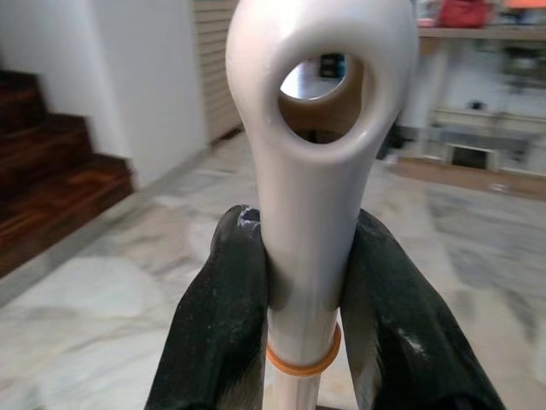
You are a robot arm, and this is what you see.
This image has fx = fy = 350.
real distance the surface at (311, 307) to the surface at (261, 237)	0.023 metres
the surface at (362, 112)/the surface at (299, 320) closer to camera	The surface at (362, 112)
the white plastic broom handle near (311, 171) or the surface at (311, 307) in front	The white plastic broom handle near (311, 171)
range the surface at (313, 231) to the white plastic broom handle near (311, 171)	0.014 metres
depth reading for the surface at (355, 192)	0.069 metres
distance camera to the surface at (360, 154)	0.063 metres
